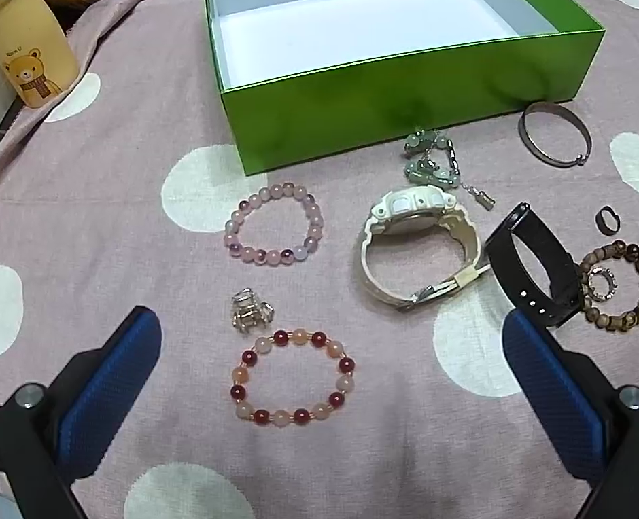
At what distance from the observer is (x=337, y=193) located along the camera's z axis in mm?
256

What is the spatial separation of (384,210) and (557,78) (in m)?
0.183

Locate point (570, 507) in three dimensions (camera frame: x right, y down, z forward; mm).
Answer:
(130, 141, 165)

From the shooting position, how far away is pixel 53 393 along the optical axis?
0.072 meters

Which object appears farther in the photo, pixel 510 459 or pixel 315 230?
pixel 315 230

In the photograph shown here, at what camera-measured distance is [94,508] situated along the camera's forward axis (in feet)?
0.581

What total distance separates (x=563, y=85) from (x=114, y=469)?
394mm

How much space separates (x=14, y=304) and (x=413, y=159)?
0.290 meters

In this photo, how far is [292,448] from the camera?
194mm

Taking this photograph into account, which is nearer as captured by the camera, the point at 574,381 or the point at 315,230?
the point at 574,381

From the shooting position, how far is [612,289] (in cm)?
21.4

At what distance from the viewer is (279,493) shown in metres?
0.184

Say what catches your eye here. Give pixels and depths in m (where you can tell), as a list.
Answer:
- white watch [419, 247]: 0.237 m
- yellow bear bottle [21, 30]: 0.245 m
- empty green box [419, 101]: 0.241 m
- small clip [249, 307]: 0.216 m
- pink bead bracelet [274, 223]
- green charm chain [432, 165]

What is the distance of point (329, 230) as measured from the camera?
245mm

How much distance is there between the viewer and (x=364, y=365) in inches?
8.31

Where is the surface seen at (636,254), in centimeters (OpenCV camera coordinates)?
(20.7, 0.6, 21.7)

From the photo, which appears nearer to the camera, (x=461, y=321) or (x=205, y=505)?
(x=205, y=505)

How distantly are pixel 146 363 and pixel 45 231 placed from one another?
8.43 inches
